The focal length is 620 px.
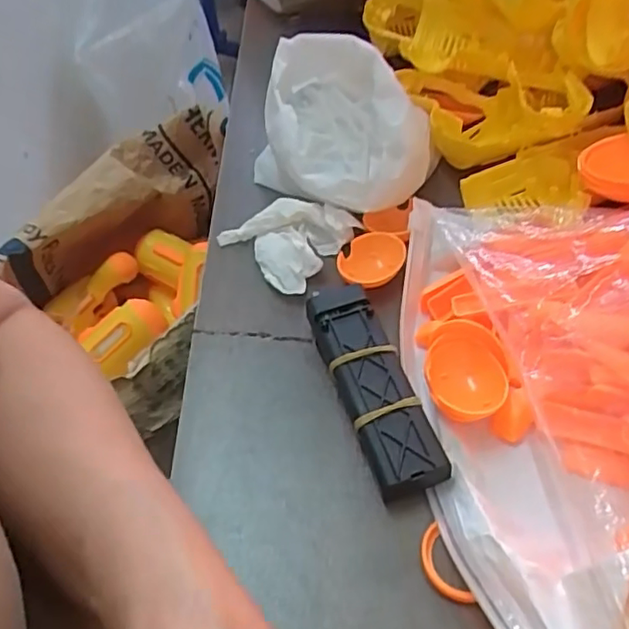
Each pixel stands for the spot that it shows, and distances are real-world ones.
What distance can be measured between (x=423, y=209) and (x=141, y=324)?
0.354 metres

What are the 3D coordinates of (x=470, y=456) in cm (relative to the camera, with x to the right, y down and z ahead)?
(7.3, 6.6, 28.9)

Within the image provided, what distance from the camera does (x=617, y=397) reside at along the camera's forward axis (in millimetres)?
279

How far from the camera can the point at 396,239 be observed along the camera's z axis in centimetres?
36.1

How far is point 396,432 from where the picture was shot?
27.7 cm

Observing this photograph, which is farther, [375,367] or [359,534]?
[375,367]

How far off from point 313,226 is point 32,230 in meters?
0.382

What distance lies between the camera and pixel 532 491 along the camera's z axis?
276 millimetres

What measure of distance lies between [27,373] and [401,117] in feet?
0.834

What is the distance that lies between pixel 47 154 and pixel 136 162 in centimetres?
41.1

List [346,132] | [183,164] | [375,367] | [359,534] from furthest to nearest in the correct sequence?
1. [183,164]
2. [346,132]
3. [375,367]
4. [359,534]

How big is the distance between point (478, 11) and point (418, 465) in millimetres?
367

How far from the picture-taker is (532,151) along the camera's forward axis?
1.340 ft

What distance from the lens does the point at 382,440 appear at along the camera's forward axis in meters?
0.275

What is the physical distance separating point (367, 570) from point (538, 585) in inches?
2.62

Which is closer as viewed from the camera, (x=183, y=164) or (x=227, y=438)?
(x=227, y=438)

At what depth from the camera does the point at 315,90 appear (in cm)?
44.4

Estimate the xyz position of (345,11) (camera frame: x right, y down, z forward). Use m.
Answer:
(0.031, -0.302, 0.620)

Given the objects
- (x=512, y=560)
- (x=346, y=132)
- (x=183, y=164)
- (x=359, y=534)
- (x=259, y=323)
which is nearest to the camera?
(x=512, y=560)

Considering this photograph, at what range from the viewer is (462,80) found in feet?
1.492

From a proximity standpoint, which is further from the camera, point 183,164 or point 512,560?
point 183,164

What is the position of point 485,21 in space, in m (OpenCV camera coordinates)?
(0.129, -0.221, 0.467)

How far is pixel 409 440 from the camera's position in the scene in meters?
0.273
